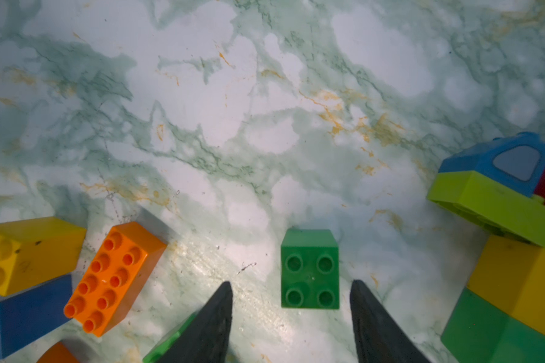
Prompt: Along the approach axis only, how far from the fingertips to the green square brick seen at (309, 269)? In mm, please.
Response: 17

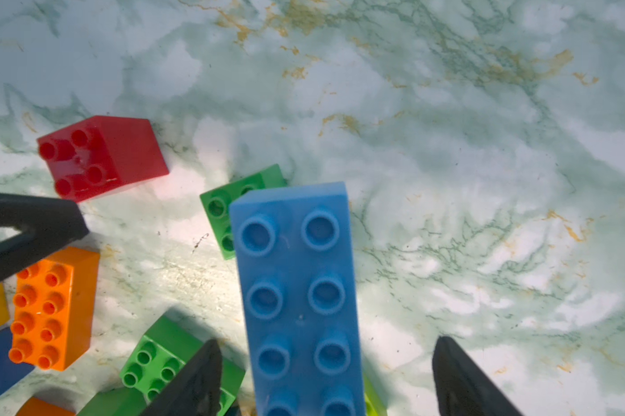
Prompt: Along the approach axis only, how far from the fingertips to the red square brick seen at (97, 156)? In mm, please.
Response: 65

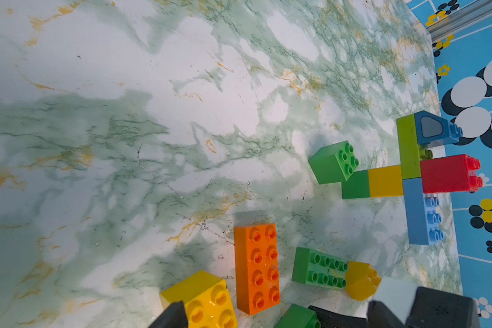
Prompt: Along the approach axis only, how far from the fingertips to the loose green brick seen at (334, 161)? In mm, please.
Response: 175

